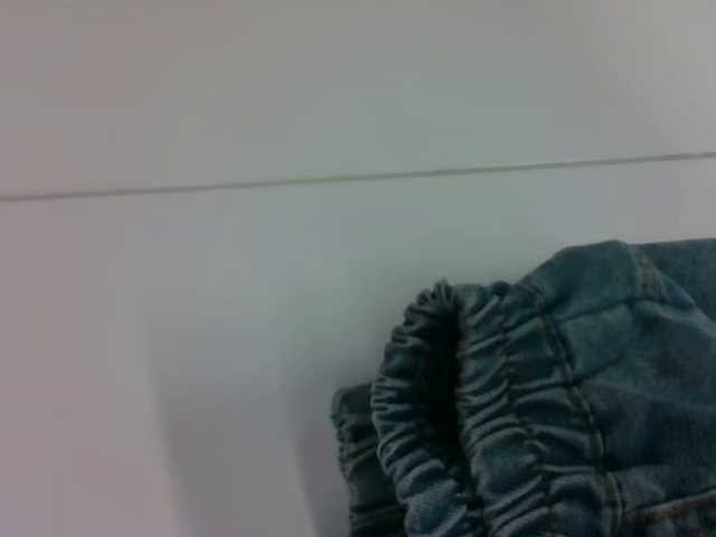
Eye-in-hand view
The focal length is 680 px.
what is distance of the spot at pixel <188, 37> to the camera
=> 15 in, roughly.
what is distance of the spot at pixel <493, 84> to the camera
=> 16 in, roughly.
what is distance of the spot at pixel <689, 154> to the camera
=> 16 in, roughly.
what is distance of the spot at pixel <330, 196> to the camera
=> 13 in, roughly.
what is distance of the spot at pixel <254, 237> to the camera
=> 12 in, roughly.
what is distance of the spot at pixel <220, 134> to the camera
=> 13 in, roughly.
